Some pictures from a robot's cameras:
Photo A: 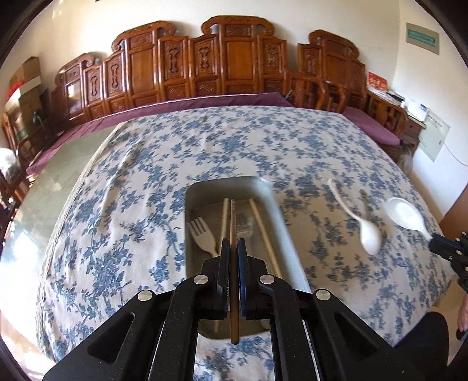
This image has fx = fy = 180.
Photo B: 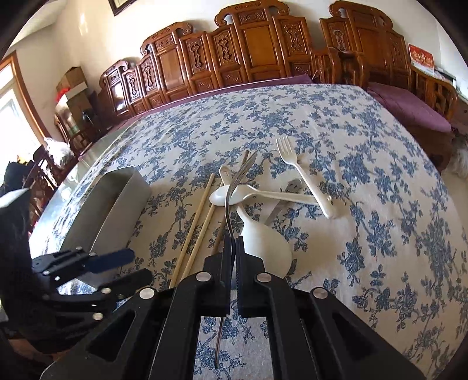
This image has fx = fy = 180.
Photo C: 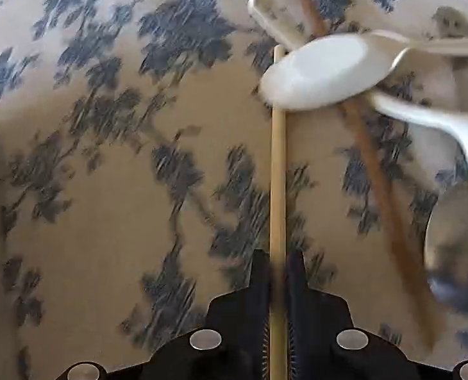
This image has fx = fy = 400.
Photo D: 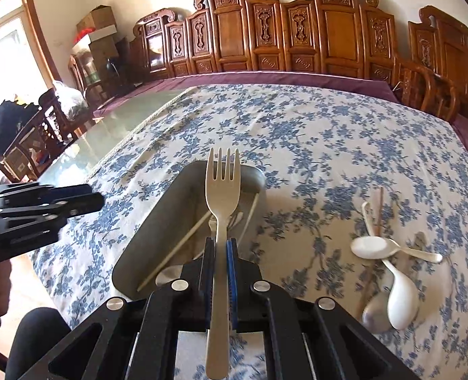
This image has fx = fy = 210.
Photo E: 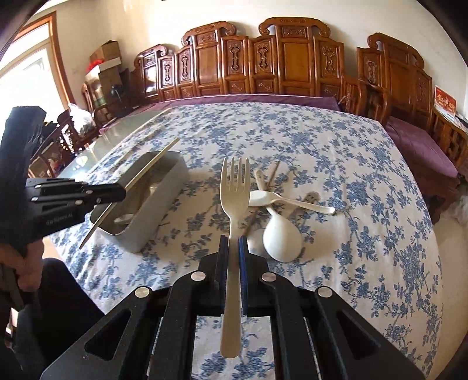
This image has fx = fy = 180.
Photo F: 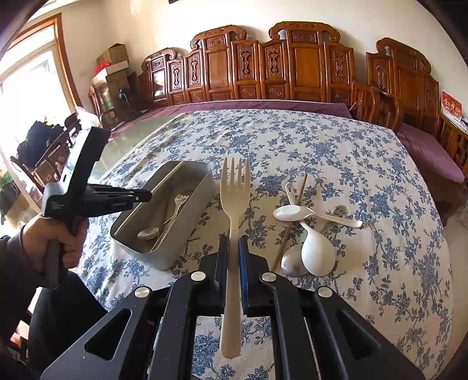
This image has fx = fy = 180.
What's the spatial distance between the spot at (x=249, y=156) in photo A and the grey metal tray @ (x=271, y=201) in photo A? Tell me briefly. Somewhere around 175 millimetres.
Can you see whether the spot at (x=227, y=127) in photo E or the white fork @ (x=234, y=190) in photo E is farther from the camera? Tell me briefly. The spot at (x=227, y=127) in photo E is further away.
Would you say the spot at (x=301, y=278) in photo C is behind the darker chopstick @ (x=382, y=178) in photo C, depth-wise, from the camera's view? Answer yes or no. No
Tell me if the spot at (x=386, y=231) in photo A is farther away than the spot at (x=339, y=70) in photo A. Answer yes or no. No
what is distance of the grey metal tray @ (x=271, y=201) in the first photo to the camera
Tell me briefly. 255 millimetres, roughly.
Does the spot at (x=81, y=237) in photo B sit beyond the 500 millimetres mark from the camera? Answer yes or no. No
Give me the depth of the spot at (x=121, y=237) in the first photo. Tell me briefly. About 251 millimetres.
